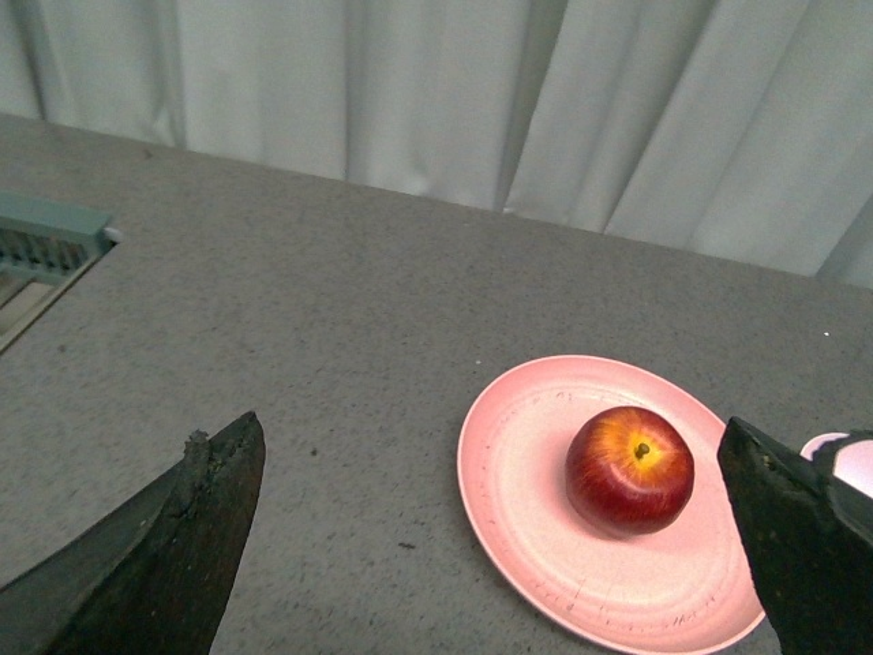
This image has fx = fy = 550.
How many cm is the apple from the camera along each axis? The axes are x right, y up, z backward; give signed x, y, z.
(11.8, -8.2, -33.0)
